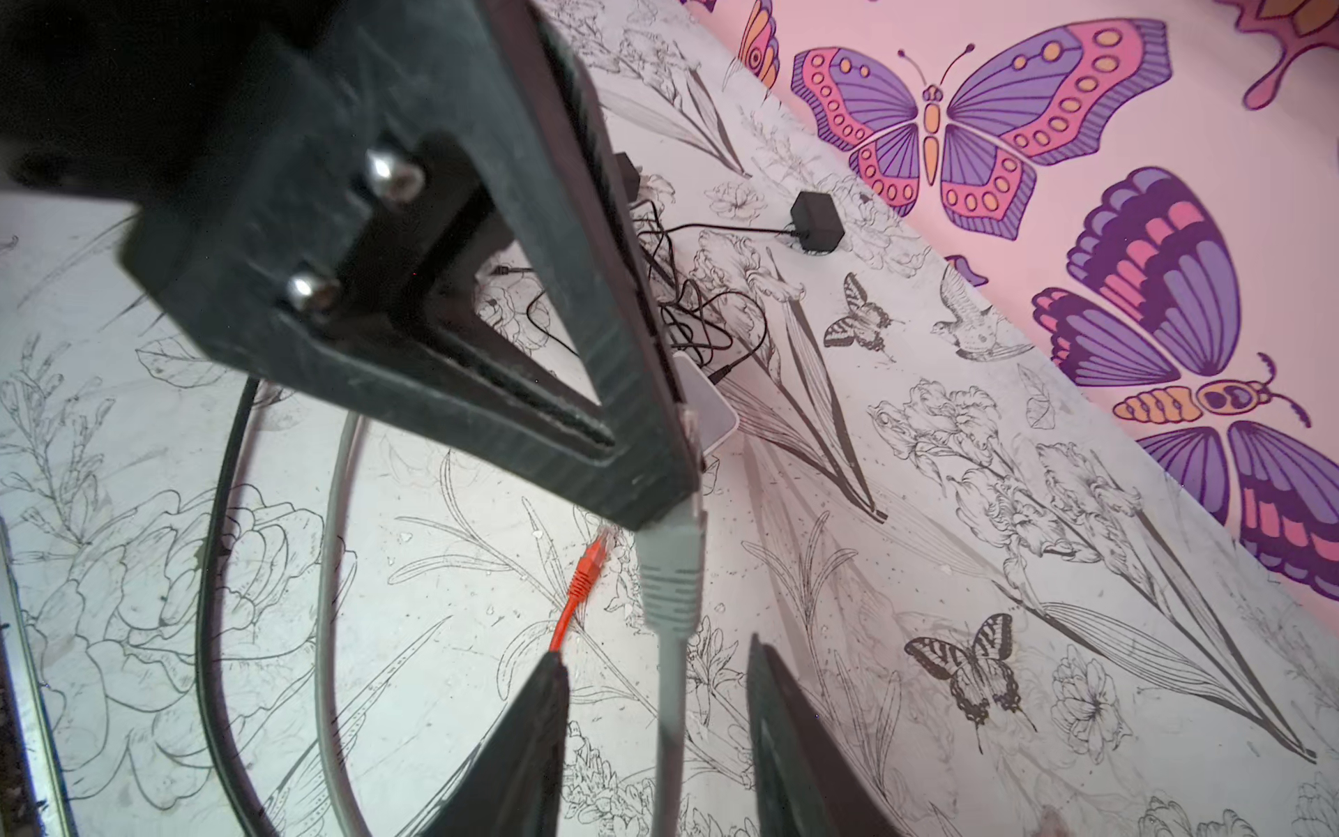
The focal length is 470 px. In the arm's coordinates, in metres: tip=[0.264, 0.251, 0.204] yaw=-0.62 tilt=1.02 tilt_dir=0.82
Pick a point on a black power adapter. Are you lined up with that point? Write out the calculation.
Black power adapter: at (816, 220)
Spot straight below the gripper: (651, 677)
Error right in the image ≈ 0.190 m
Error up in the image ≈ 0.360 m
Image right, in the arm's axes = (cos(yaw), sin(yaw)) = (cos(-0.62), sin(-0.62)) = (0.814, -0.581)
Image up, in the arm's axes = (-sin(yaw), cos(yaw)) = (0.581, 0.814)
Move = error right * image right + error up * image up = 0.190 * (0.814, -0.581) + 0.360 * (0.581, 0.814) = (0.364, 0.183) m
Target = tip + move = (0.264, 0.251) + (0.364, 0.183) = (0.628, 0.434) m
Length of the move = sqrt(0.364^2 + 0.183^2) = 0.407 m
Lined up (within 0.02 m)? 0.407 >= 0.02, so no
